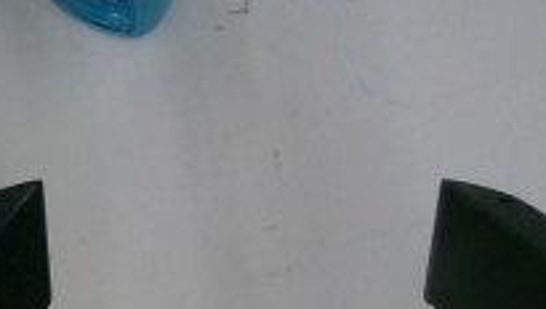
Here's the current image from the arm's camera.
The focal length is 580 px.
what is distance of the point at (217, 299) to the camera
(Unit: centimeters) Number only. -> 33.0
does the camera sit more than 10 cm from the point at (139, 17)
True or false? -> true
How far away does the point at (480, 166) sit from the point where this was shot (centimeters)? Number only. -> 38.1
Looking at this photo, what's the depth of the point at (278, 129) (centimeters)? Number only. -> 35.5
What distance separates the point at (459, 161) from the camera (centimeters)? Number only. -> 37.8
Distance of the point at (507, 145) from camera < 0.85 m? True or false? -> true
